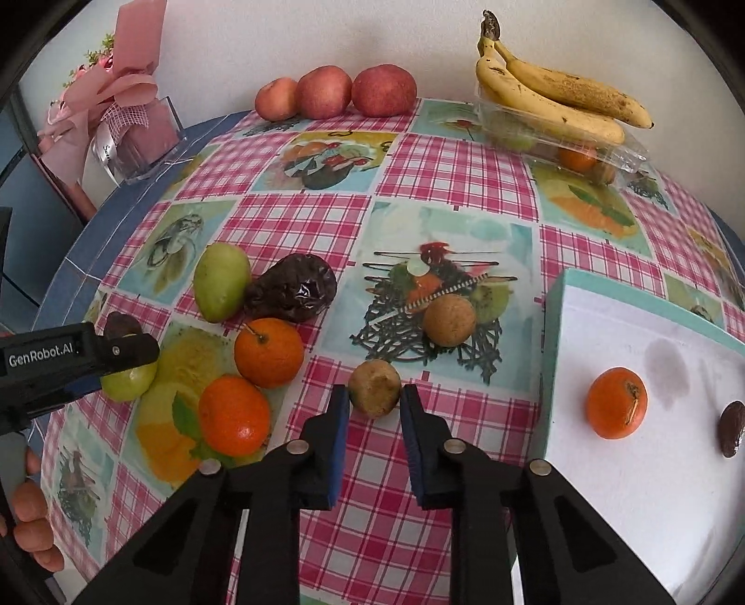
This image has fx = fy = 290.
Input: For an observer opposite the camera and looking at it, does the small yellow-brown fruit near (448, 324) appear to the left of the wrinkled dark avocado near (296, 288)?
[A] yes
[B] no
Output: A
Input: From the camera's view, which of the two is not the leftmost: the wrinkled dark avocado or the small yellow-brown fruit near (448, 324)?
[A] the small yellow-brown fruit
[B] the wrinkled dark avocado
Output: A
